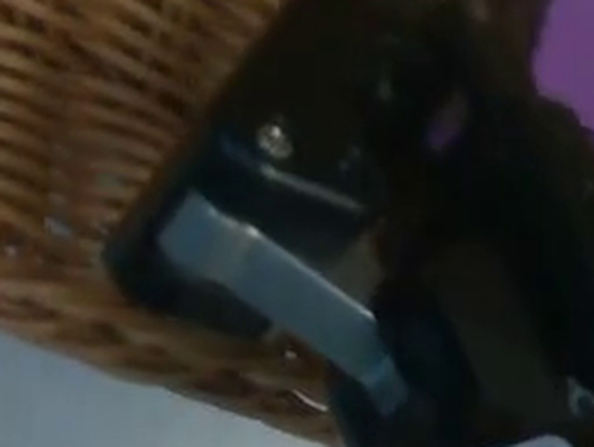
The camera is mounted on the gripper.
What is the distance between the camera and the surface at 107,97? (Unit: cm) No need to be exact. 26 cm
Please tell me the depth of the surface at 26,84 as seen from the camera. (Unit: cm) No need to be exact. 25 cm
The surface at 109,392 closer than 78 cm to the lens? yes
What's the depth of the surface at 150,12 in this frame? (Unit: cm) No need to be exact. 26 cm
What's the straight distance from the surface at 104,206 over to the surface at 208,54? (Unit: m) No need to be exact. 0.04 m
